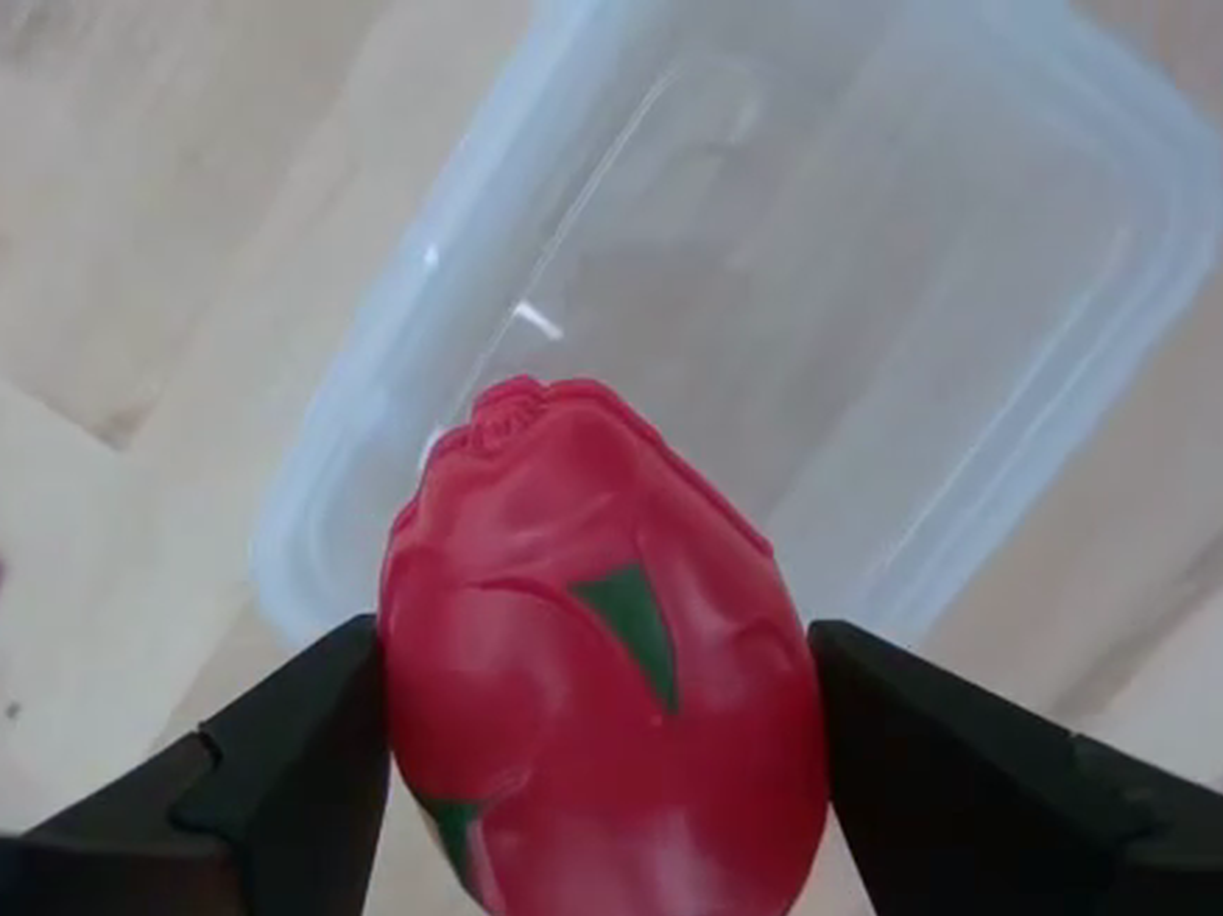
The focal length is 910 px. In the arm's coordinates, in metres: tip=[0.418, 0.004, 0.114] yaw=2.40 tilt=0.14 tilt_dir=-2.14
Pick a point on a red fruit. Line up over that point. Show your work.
Red fruit: pixel (598, 666)
Going straight down, the gripper lands at: (618, 669)
Error right in the image ≈ -0.003 m
Error up in the image ≈ 0.009 m
Image right, in the arm's axes = (cos(yaw), sin(yaw)) = (cos(2.40), sin(2.40)) = (-0.737, 0.675)
Image up, in the arm's axes = (-sin(yaw), cos(yaw)) = (-0.675, -0.737)
Move = error right × image right + error up × image up = -0.003 × (-0.737, 0.675) + 0.009 × (-0.675, -0.737) = (-0.004, -0.009) m
New position = tip + move = (0.418, 0.004) + (-0.004, -0.009) = (0.414, -0.005) m
Distance to move = √((-0.004)² + (-0.009)²) = 0.010 m
Already lined up (within 0.02 m)? 0.010 < 0.02, so yes
